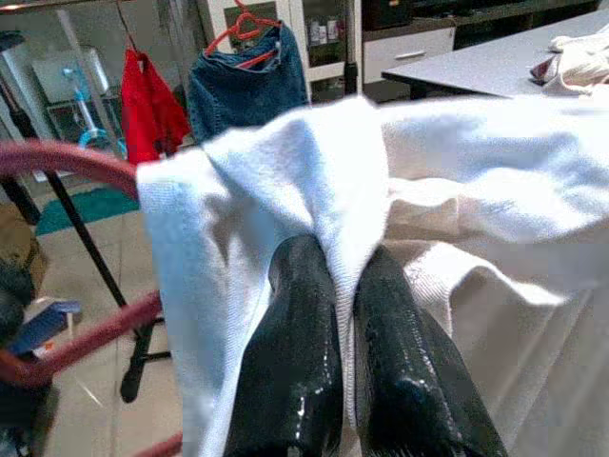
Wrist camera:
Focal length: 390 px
pixel <142, 366> or pixel <20, 365> nearer to camera
Answer:
Pixel <20, 365> is nearer the lens.
Find the distance between pixel <279, 149> and the camera. No need to be exact.
Answer:
Depth: 9 cm.
I want to know how far pixel <333, 151> is from the camera. No need to be exact.
Answer:
About 9 cm from the camera.
how far away is pixel <170, 320> from the camera in this shot
No need to be exact.
Answer:
It's about 10 cm away.
distance from camera to pixel <542, 244>? No need to be exact.
Answer:
10 cm from the camera.
camera to pixel <187, 267> distance pls
No need to be exact.
Answer:
Approximately 10 cm.
